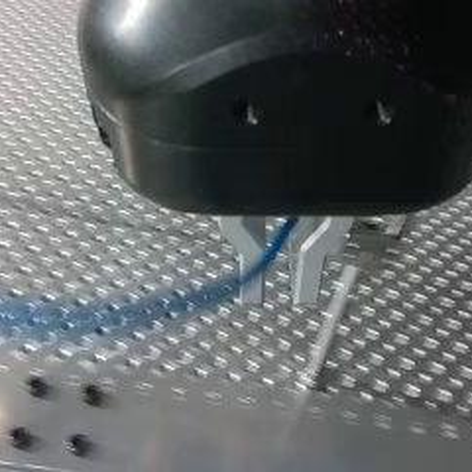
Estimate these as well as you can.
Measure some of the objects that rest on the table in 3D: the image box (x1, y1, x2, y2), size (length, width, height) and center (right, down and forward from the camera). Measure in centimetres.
metal rod: [305, 266, 360, 387]; [1.2, 0.6, 9.2]; [5.2, 5.4, 33.1] cm

